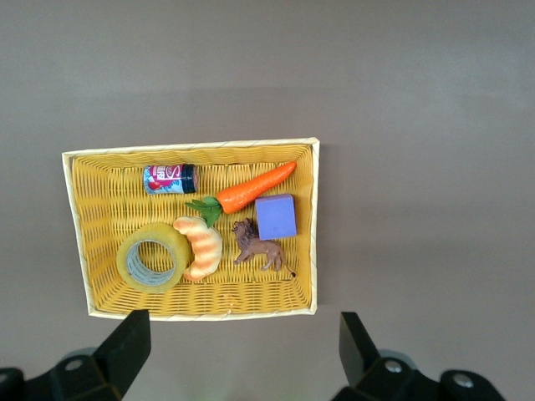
Q: In a largest-first ranking, would it be wrong to place the yellow basket at 112,206 behind the tape at 144,279?
A: Yes
Q: A snug case is made for the tape at 144,279 and another for the yellow basket at 112,206. Which case should the gripper reach for to store the tape at 144,279, the smaller box or the bigger box?
A: The smaller box
